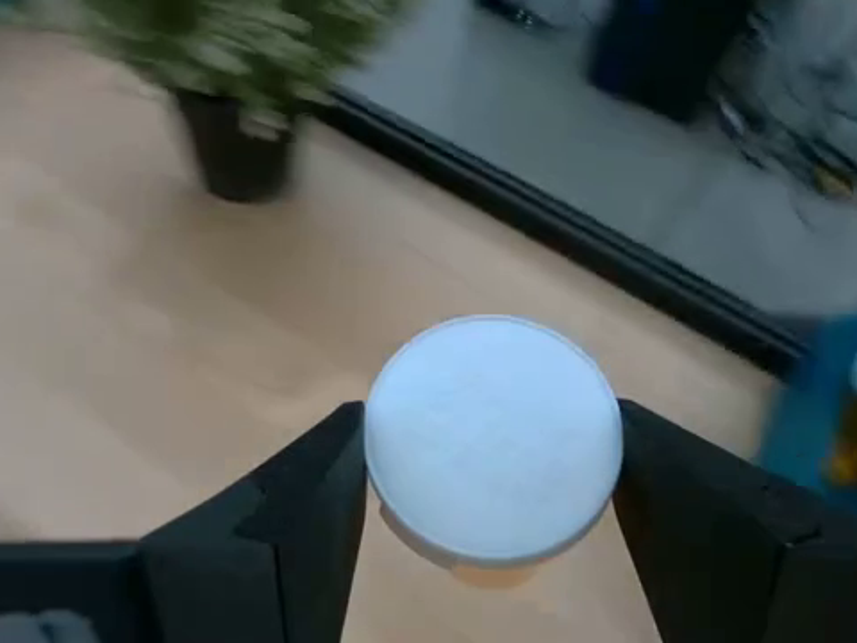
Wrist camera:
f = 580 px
How far apart are the fingertips and the medicine bottle at (491, 445)? Reply in plain English.

I'd put it at 0.014 metres.

